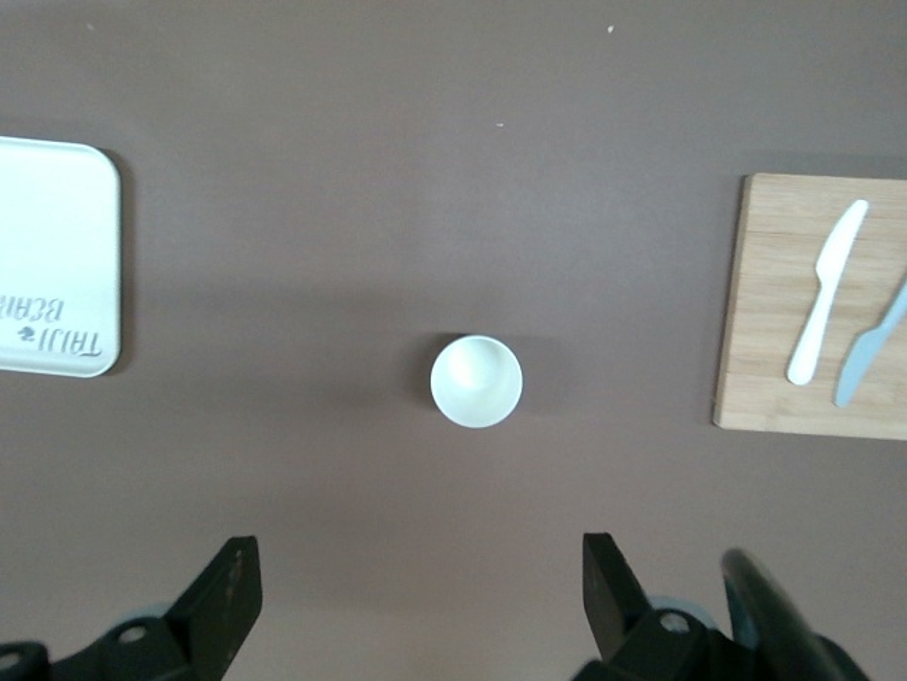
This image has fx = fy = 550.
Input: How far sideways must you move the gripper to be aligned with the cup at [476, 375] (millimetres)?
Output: right 31 millimetres
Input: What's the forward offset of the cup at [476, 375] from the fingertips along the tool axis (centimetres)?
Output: 30.3 centimetres
